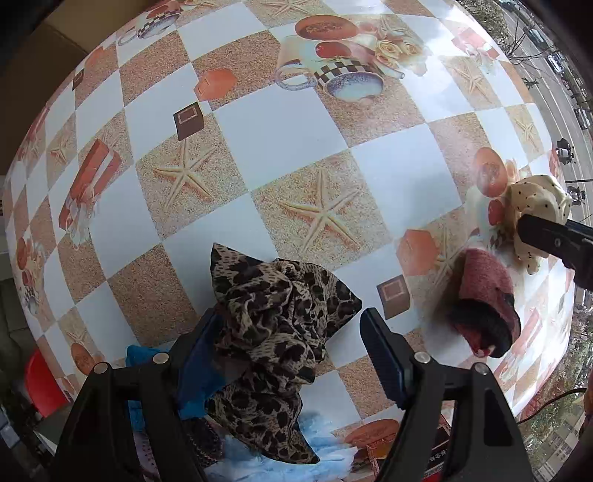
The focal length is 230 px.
If I'm looking through this camera, how far away is point column 325, row 100?
=> 12.1 cm.
In three-dimensional space, how far apart are point column 419, row 79 and point column 401, row 82?
=> 2.0 cm.
depth from camera for point column 333, row 199
=> 12.8 cm.
How far is it from point column 161, row 141 over to point column 206, row 217?
=> 6.7 cm.
Give me the depth of point column 177, row 369.
=> 6.6 cm.
